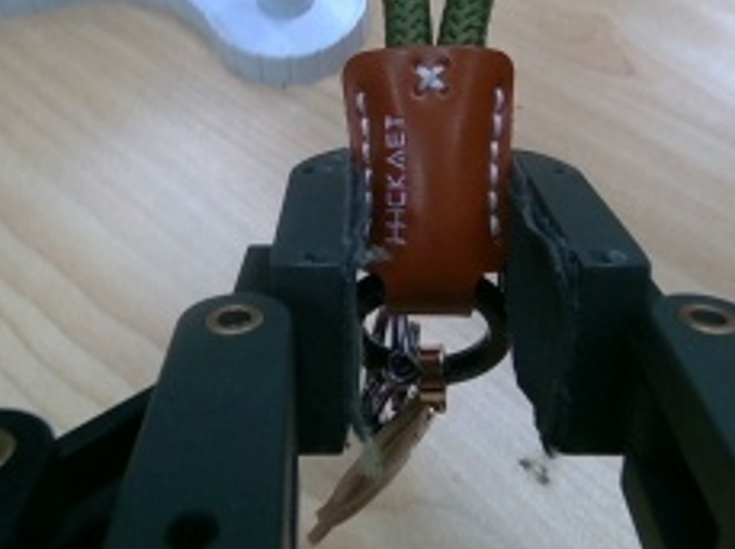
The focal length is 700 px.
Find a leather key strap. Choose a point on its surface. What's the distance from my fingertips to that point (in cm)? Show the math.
Where the fingertips would meet: at (429, 213), depth ≈ 11.2 cm
Leather key strap: at (428, 94), depth ≈ 9.3 cm
Forward = object depth - fingertip depth = 9.3 - 11.2 = -1.9 cm
Right of the fingertips ≈ -0.2 cm
Down from the fingertips ≈ -1.7 cm
Straight-line distance = sqrt(forward^2 + right^2 + down^2) = sqrt((-1.9)^2 + (-0.2)^2 + (-1.7)^2) = 2.6 cm
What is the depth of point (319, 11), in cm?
24.1
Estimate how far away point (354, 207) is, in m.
0.09
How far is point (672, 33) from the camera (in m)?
0.26
